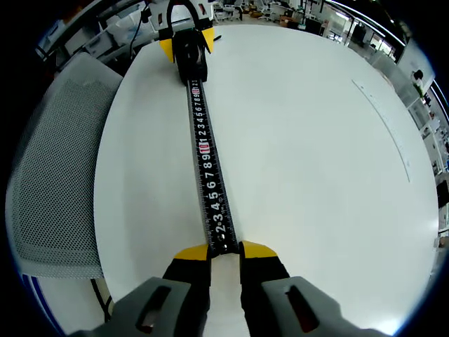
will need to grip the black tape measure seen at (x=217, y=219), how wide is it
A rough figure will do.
0.02 metres.

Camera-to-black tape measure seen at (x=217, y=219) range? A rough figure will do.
0.12 metres.

